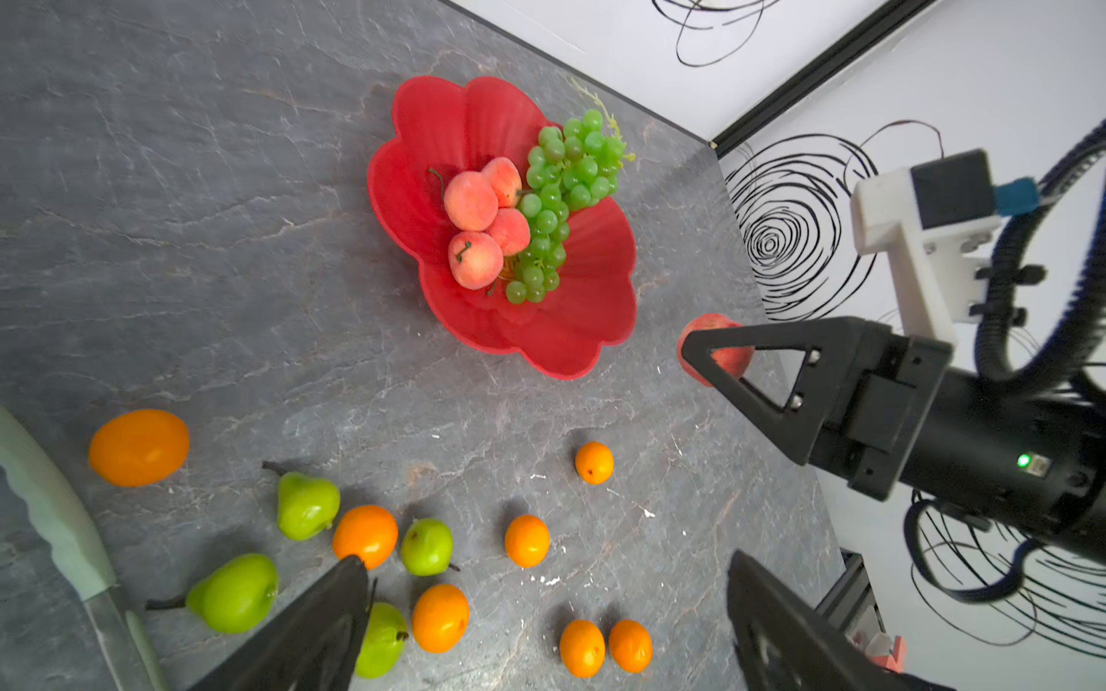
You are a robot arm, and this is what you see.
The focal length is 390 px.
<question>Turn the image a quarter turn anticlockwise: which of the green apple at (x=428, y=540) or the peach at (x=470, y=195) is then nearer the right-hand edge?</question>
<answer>the green apple</answer>
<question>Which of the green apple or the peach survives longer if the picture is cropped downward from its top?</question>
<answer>the green apple</answer>
